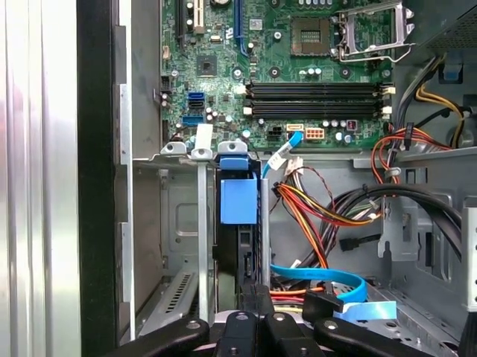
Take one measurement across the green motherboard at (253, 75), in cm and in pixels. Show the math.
Real size ≈ 23.9 cm
Edge pixels: (162, 75), (391, 75)
Apparent size = 391 - 162 = 229 px
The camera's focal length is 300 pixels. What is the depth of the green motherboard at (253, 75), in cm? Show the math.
Depth = focal length * real size / apparent size = 300 * 23.9 / 229 = 31.3 cm
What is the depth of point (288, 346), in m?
0.091
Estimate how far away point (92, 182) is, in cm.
15.5
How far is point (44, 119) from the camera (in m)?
0.327
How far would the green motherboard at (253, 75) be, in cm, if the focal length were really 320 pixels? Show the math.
Depth = focal length * real size / apparent size = 320 * 23.9 / 229 = 33.4 cm
